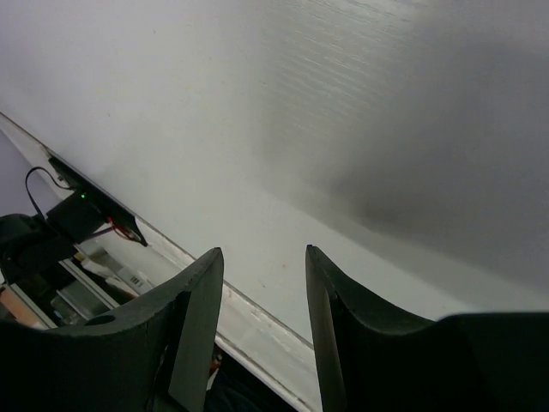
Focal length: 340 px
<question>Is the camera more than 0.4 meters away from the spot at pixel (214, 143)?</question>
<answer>No.</answer>
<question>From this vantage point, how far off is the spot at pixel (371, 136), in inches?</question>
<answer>4.5</answer>
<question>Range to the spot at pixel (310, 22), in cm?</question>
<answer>9.9</answer>
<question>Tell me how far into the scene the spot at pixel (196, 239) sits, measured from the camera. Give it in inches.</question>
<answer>13.3</answer>
